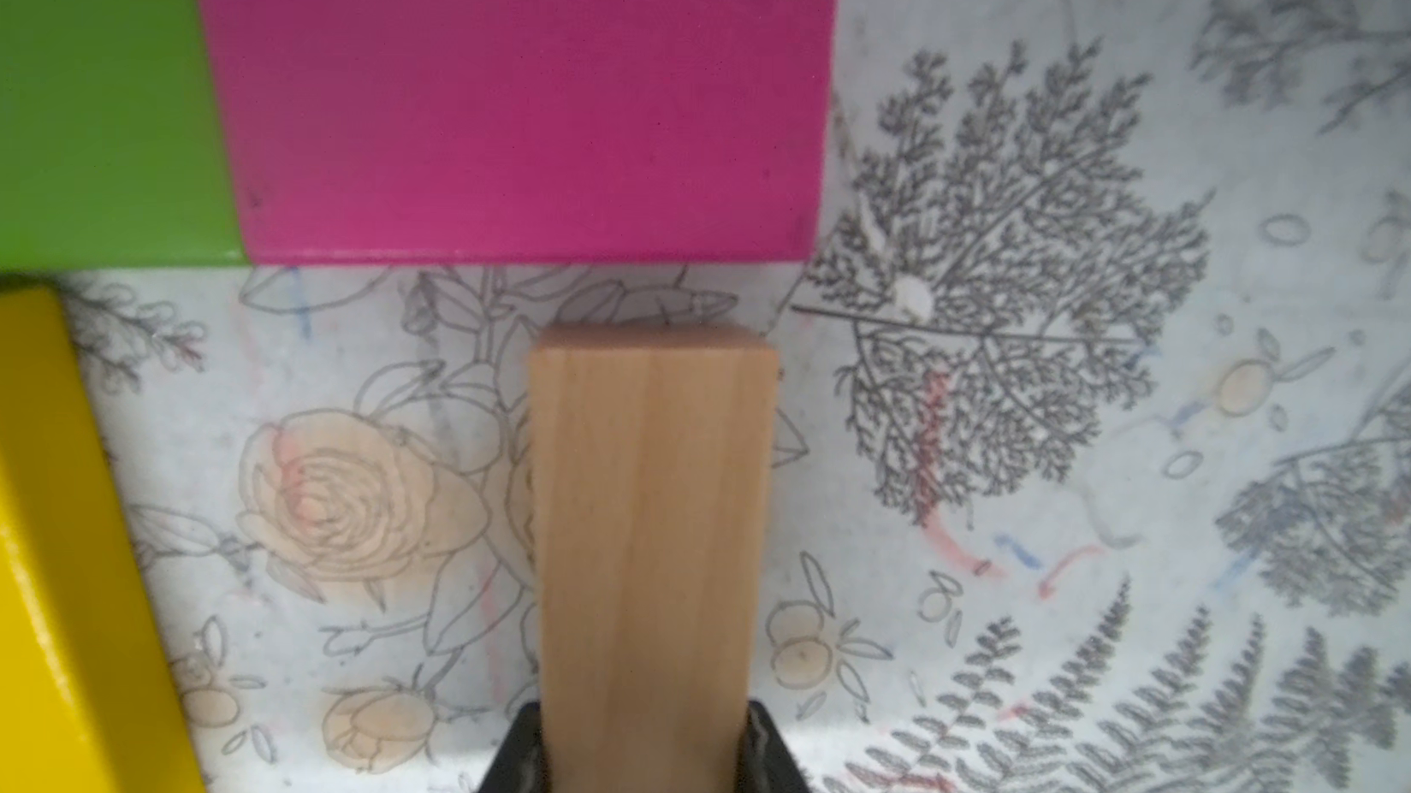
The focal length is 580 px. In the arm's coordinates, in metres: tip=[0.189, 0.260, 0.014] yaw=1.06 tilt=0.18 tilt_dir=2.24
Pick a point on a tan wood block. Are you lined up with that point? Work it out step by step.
Tan wood block: pixel (651, 516)
Going straight down, the gripper lands at: (644, 733)
Offset right in the picture ≈ -0.001 m
Offset up in the picture ≈ 0.042 m
Picture right, in the arm's axes = (cos(yaw), sin(yaw)) = (cos(1.06), sin(1.06)) = (0.489, 0.872)
Picture up, in the arm's axes = (-sin(yaw), cos(yaw)) = (-0.872, 0.489)
Move = offset right × picture right + offset up × picture up = -0.001 × (0.489, 0.872) + 0.042 × (-0.872, 0.489) = (-0.037, 0.020) m
Goal = tip + move = (0.189, 0.260) + (-0.037, 0.020) = (0.152, 0.280) m
Length of the move = √((-0.037)² + 0.020²) = 0.042 m
Lined up (within 0.02 m)? 0.042 ≥ 0.02, so no
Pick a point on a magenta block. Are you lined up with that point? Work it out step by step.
Magenta block: pixel (523, 98)
Going straight down, the gripper lands at: (644, 733)
Offset right in the picture ≈ -0.014 m
Offset up in the picture ≈ 0.086 m
Picture right, in the arm's axes = (cos(yaw), sin(yaw)) = (cos(1.06), sin(1.06)) = (0.489, 0.872)
Picture up, in the arm's axes = (-sin(yaw), cos(yaw)) = (-0.872, 0.489)
Move = offset right × picture right + offset up × picture up = -0.014 × (0.489, 0.872) + 0.086 × (-0.872, 0.489) = (-0.082, 0.030) m
Goal = tip + move = (0.189, 0.260) + (-0.082, 0.030) = (0.107, 0.290) m
Length of the move = √((-0.082)² + 0.030²) = 0.087 m
Lined up (within 0.02 m)? 0.087 ≥ 0.02, so no
